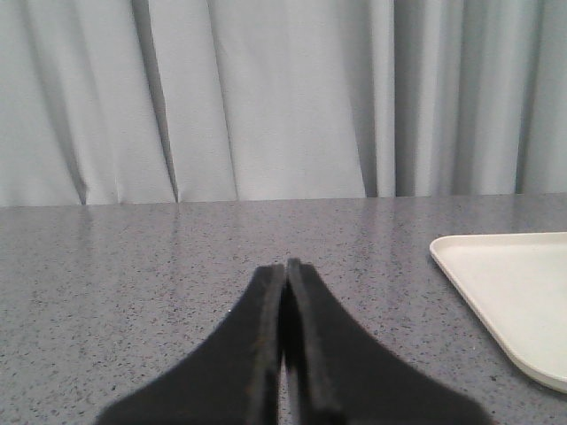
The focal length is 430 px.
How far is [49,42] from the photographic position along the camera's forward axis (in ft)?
1.96

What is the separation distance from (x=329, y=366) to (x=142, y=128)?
596 mm

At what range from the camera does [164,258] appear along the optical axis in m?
0.45

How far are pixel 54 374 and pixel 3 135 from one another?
18.76 inches

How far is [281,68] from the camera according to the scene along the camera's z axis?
602mm

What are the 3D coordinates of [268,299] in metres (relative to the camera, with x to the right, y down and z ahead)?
(-0.003, 0.024, 0.096)

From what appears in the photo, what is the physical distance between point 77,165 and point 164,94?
0.18 metres

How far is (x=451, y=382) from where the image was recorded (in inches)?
10.07

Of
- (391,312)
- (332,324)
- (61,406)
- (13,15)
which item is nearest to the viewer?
(332,324)

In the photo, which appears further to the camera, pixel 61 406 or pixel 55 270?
pixel 55 270

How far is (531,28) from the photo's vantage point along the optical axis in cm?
60.1

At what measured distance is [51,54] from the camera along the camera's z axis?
0.60 metres

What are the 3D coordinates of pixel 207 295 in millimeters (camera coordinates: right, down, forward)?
(-65, 87, 370)

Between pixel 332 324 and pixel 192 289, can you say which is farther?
pixel 192 289

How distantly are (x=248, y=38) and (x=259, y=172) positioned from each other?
0.19 m

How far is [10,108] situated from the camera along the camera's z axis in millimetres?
615

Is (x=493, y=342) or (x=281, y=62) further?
(x=281, y=62)

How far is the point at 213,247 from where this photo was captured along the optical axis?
47.3 centimetres

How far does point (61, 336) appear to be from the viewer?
318mm

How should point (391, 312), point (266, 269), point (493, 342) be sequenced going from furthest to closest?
point (391, 312), point (493, 342), point (266, 269)

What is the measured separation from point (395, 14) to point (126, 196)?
1.526ft

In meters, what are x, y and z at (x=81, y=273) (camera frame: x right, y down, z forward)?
(-0.196, 0.077, 0.422)

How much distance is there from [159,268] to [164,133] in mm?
268
